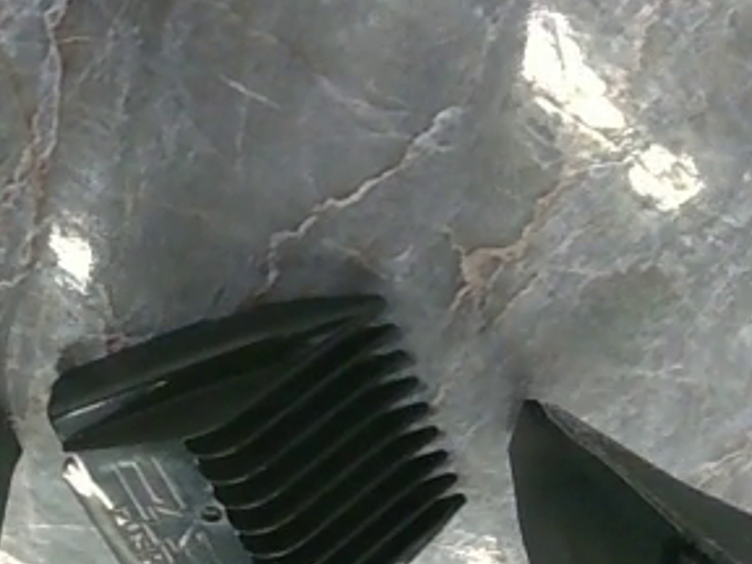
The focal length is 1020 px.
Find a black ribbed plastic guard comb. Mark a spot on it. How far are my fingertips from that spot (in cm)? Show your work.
Where the fingertips would meet: at (258, 430), depth ≈ 14.9 cm
Black ribbed plastic guard comb: at (257, 460), depth ≈ 13.9 cm
Forward = object depth − fingertip depth = 13.9 − 14.9 = -1.0 cm
Right of the fingertips ≈ 0.0 cm
Down from the fingertips ≈ 0.3 cm
Straight-line distance = √(forward² + right² + down²) = √((-1.0)² + 0.0² + 0.3²) = 1.0 cm
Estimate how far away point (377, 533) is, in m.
0.15
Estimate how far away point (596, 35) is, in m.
0.13
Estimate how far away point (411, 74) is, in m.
0.13
